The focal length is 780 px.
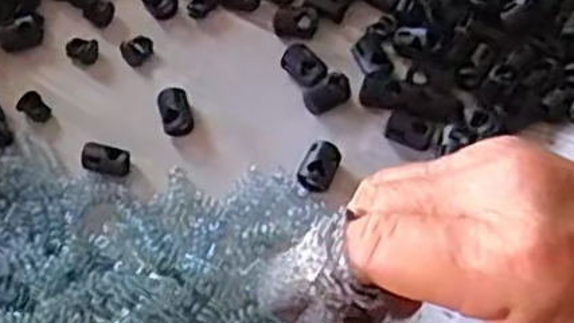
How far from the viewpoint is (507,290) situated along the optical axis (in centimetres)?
20.4

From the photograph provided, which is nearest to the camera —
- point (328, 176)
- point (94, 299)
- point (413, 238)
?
point (413, 238)

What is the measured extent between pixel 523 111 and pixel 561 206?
0.139m

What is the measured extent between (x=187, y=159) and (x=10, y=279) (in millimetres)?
94

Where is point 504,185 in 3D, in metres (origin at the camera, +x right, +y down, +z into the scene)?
(0.057, 0.006, 0.220)

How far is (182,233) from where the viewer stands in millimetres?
307

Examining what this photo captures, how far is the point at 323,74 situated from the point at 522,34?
8.7 centimetres

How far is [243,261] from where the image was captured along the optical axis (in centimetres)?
30.2

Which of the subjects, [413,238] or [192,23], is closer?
[413,238]

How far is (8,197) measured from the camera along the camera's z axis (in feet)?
0.989

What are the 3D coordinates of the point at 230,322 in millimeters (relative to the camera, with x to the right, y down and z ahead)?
(-21, 59, 289)

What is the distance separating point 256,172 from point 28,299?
4.24 inches

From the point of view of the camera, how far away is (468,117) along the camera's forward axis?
0.346m

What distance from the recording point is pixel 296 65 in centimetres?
35.4

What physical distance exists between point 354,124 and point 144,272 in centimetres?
11.5

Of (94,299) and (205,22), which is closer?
(94,299)

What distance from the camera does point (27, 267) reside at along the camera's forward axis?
0.914ft

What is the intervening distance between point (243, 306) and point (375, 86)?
11.6 centimetres

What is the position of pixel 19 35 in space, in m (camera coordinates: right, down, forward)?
(-0.124, -0.058, 0.351)

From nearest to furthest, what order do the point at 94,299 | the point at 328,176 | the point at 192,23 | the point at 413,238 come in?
the point at 413,238 < the point at 94,299 < the point at 328,176 < the point at 192,23

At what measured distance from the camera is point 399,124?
0.341 meters

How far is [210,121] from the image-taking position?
343mm

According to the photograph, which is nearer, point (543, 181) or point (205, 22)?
point (543, 181)
